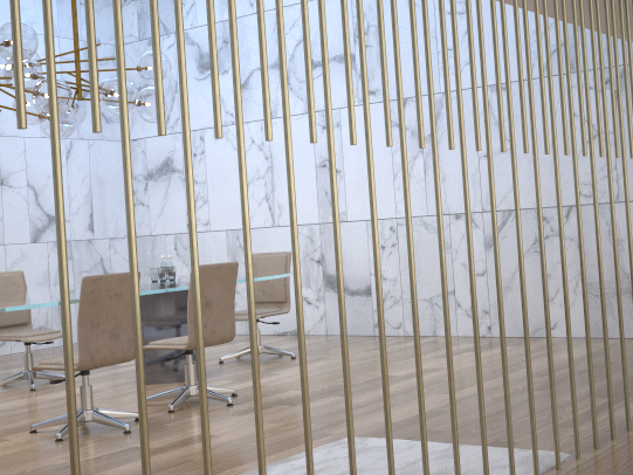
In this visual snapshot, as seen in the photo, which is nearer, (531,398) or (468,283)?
(531,398)

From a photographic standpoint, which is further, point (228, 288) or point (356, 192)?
point (356, 192)

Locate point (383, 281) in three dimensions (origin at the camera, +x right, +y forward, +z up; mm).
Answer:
(710, 11179, -468)

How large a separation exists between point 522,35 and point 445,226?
2.05 m

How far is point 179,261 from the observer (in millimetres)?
12876

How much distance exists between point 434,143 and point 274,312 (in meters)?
5.77

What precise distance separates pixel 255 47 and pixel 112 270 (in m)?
3.41

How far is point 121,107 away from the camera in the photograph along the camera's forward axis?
2.71m

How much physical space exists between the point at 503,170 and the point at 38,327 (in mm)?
5667

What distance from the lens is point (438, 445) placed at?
5.51 meters

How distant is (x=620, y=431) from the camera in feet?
18.6

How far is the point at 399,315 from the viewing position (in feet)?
36.3

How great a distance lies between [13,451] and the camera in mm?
6080

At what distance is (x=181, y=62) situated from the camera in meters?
2.90

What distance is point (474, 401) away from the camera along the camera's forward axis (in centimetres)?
682

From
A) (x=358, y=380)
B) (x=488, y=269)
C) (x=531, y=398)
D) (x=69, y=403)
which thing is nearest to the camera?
(x=69, y=403)

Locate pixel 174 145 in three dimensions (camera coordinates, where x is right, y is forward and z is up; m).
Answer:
(-1.77, 12.84, 1.15)

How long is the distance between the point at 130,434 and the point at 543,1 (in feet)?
11.5

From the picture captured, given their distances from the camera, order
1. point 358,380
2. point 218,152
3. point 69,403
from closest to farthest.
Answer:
1. point 69,403
2. point 358,380
3. point 218,152

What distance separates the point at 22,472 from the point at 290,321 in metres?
6.56

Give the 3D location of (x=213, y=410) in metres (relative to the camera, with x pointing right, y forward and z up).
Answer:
(-0.71, 7.10, -1.18)

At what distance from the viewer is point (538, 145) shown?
33.1ft

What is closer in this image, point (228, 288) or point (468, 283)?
point (228, 288)
